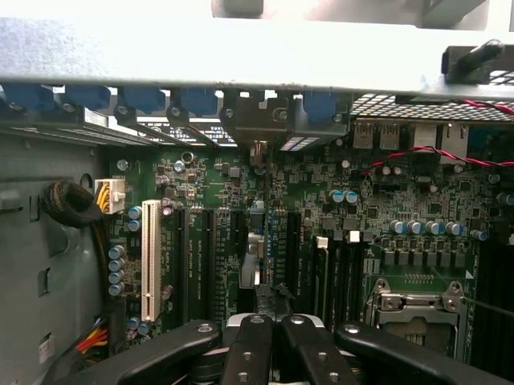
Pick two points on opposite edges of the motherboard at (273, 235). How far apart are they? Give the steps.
Actual span: about 27.3 cm
Endpoints: (111, 229), (479, 244)
Span in the image = sqrt((479 - 111)^2 + (244 - 229)^2) = 368 px
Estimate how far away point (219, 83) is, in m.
0.079
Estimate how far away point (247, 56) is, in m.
0.077
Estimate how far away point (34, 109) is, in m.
0.117
